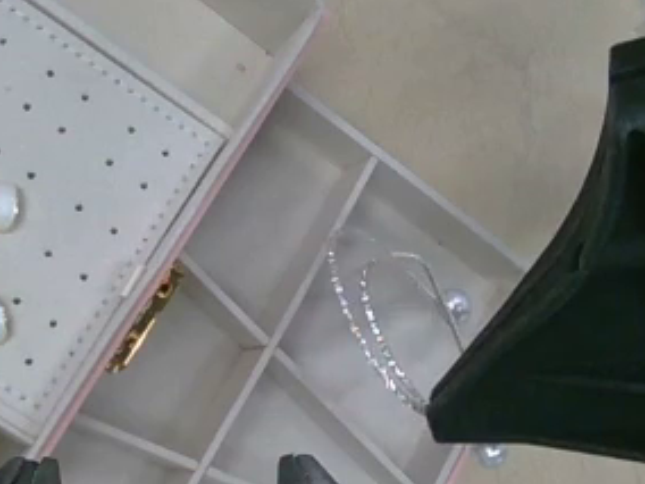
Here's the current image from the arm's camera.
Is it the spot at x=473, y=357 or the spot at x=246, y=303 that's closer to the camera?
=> The spot at x=473, y=357.
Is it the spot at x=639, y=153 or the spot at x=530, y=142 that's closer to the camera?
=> The spot at x=639, y=153.
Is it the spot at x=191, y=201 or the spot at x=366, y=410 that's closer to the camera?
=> The spot at x=191, y=201.
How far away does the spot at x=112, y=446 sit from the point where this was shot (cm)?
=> 33.3 cm.
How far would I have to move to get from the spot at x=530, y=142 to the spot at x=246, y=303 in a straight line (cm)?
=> 15.2 cm.
